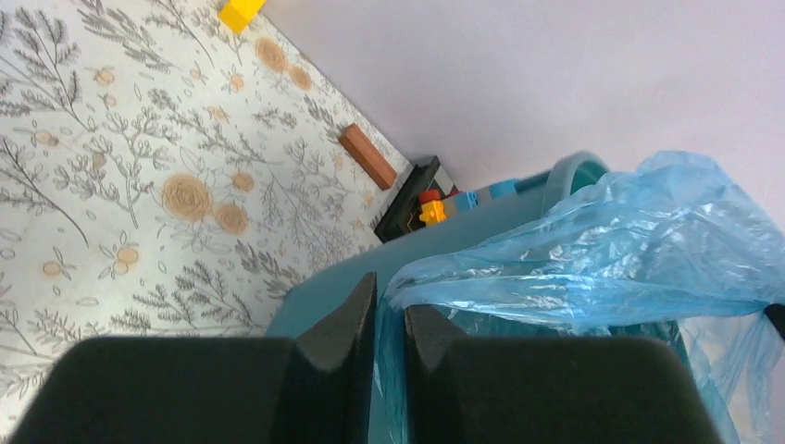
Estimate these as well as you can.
Moving the trash bag @ column 576, row 284 away from the photo's centre by pushing: which side is the pusher on, right or left?
left
If the image were flipped top to bottom before planning, on which side, right or left, would the trash bag @ column 576, row 284 appear?
right
